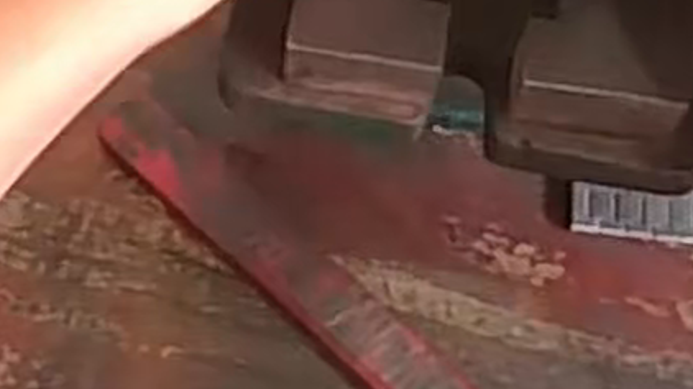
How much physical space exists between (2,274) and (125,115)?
0.066m

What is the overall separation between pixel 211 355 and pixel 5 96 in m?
0.148

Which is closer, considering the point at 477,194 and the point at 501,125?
the point at 501,125

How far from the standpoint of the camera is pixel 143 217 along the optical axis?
40.4cm

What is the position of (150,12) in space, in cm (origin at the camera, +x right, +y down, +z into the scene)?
(-4.4, -4.1, 27.4)

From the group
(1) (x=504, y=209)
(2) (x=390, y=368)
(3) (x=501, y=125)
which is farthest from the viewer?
(1) (x=504, y=209)

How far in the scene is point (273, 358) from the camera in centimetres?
38.9

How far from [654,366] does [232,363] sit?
0.427 feet

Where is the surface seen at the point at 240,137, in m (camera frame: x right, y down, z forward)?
(-0.036, -0.019, 0.416)

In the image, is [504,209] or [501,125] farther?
[504,209]

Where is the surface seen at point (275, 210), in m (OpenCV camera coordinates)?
(-0.023, 0.005, 0.405)

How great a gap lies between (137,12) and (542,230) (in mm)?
184

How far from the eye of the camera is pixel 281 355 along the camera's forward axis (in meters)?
0.389

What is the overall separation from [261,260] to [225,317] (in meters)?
0.023

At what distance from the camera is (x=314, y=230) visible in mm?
408

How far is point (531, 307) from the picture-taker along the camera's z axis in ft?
1.316

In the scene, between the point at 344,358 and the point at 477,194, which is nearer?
the point at 344,358

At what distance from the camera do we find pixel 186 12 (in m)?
0.278

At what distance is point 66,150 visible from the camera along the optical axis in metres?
0.417

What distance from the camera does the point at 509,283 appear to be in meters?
0.404

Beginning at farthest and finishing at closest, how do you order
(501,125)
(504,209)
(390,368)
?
(504,209) > (390,368) > (501,125)

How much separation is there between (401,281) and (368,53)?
0.106 meters

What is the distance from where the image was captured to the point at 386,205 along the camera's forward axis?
413 millimetres
